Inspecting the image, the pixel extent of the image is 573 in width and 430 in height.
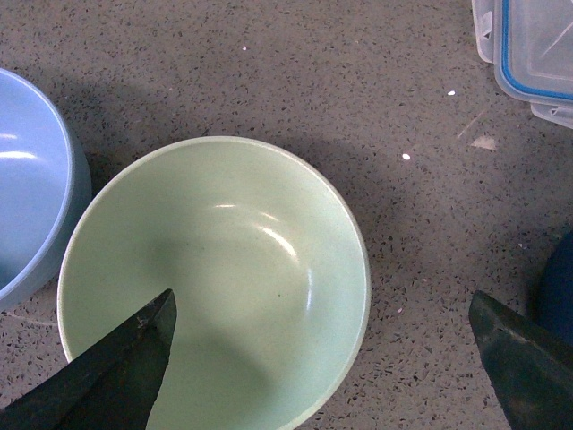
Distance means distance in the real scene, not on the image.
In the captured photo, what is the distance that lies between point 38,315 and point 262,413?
0.145 meters

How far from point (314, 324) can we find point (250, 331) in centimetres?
3.9

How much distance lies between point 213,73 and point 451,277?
0.662 feet

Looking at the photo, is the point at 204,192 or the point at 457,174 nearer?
the point at 204,192

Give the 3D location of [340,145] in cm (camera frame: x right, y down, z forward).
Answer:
(3.5, -4.7, 23.0)

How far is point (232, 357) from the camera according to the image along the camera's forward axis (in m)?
0.197

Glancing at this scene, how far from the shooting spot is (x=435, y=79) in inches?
9.52

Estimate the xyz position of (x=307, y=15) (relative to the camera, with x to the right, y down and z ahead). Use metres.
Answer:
(0.015, -0.146, 0.255)

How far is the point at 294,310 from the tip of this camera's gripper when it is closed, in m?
0.104

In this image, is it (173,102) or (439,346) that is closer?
(439,346)

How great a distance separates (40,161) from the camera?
220 millimetres

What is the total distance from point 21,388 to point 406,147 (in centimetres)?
26.5

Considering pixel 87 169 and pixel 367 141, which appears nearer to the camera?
pixel 87 169

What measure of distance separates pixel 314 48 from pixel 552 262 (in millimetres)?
200

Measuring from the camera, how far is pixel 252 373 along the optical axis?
0.189 metres

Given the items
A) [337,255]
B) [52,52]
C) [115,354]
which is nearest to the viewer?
[115,354]

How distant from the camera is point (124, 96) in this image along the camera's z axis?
0.238 metres

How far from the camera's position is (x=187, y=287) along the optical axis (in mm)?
207

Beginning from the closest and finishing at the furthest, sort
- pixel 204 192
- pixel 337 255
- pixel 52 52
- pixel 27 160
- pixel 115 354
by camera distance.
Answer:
1. pixel 115 354
2. pixel 337 255
3. pixel 204 192
4. pixel 27 160
5. pixel 52 52

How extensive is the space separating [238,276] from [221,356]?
4.5 centimetres

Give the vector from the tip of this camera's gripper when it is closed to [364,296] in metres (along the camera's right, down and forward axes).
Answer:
(0.024, 0.010, 0.047)

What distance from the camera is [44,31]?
251mm

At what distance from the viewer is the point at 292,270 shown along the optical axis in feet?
0.675

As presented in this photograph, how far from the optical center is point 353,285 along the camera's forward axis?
15.8 centimetres

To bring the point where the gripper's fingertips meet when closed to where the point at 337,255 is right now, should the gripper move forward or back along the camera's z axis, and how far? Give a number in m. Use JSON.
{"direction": "forward", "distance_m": 0.069}

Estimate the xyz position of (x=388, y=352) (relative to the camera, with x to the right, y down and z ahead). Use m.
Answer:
(0.057, 0.074, 0.198)

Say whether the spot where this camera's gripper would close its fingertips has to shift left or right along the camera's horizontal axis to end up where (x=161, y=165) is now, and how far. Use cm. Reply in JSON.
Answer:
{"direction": "left", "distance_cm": 6.7}
